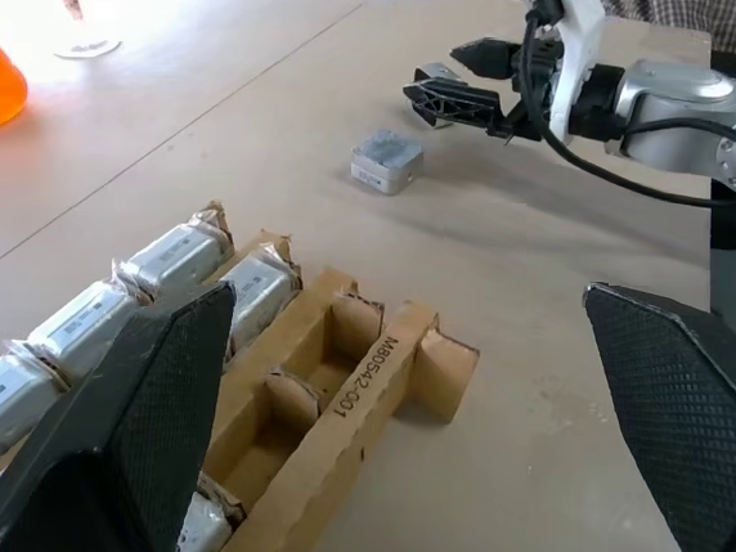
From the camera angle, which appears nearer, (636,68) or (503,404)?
(503,404)

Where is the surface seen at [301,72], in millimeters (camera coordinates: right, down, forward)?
(-61, -189, 463)

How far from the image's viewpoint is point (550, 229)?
32.1 cm

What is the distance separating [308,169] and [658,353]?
0.31 meters

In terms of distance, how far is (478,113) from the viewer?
347 mm

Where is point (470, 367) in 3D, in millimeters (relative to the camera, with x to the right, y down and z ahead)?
(41, 37, 206)

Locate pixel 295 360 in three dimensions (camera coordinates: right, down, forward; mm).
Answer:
(-31, 36, 217)

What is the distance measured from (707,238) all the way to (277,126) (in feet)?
1.02

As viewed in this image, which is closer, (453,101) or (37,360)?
(37,360)

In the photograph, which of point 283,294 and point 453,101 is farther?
point 453,101

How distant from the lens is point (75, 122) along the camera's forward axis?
0.40 m

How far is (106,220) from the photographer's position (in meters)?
0.32

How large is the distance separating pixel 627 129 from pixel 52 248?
35.2cm

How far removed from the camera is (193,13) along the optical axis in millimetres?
559

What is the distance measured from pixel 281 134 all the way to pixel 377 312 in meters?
0.22

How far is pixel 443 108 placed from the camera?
36.0cm

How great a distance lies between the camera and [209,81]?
1.473 feet

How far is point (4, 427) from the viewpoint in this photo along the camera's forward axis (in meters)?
0.18

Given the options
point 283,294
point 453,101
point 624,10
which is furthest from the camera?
point 624,10

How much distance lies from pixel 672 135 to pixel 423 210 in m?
0.15

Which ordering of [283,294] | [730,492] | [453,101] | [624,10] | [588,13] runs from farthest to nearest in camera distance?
[624,10]
[453,101]
[588,13]
[283,294]
[730,492]

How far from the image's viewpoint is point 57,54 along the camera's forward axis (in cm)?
48.2

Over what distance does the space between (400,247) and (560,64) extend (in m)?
0.14
